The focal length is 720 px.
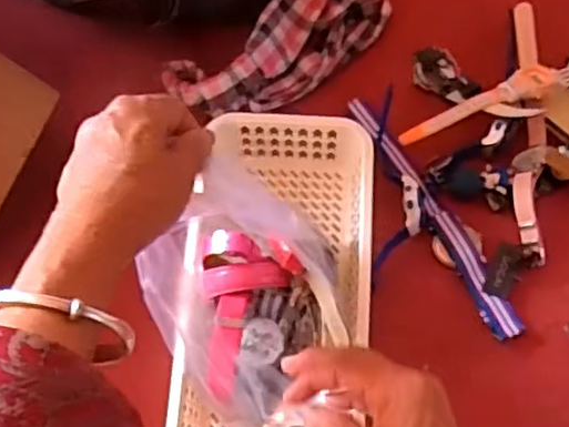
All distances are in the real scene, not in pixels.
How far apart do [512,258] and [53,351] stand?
0.390m

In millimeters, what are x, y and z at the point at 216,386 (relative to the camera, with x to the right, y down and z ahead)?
(-44, 114, 462)

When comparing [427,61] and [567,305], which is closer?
[567,305]

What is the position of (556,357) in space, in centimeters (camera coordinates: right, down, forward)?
(20.1, 10.7, 51.3)

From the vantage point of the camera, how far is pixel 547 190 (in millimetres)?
583

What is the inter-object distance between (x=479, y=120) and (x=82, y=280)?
38.7 centimetres

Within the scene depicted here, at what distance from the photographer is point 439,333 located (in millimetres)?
539

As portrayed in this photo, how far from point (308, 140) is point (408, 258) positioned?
0.400 ft

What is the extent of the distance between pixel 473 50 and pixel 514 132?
94 millimetres

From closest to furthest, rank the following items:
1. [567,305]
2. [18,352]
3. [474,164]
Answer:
[18,352] → [567,305] → [474,164]

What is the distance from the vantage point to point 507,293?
1.781 feet

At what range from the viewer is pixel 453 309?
54.3 centimetres

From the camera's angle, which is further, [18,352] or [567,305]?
[567,305]

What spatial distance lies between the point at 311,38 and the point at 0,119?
0.260 meters

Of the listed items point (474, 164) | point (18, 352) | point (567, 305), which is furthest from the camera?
point (474, 164)

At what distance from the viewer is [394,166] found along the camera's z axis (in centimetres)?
59.6

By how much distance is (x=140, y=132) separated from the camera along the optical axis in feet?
1.183

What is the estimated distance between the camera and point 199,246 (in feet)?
1.702

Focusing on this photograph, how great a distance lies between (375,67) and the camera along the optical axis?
2.101 ft

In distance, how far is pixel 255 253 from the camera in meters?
0.490

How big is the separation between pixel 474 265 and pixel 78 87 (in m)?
0.410

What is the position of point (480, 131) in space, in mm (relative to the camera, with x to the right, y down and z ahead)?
(160, -65, 586)
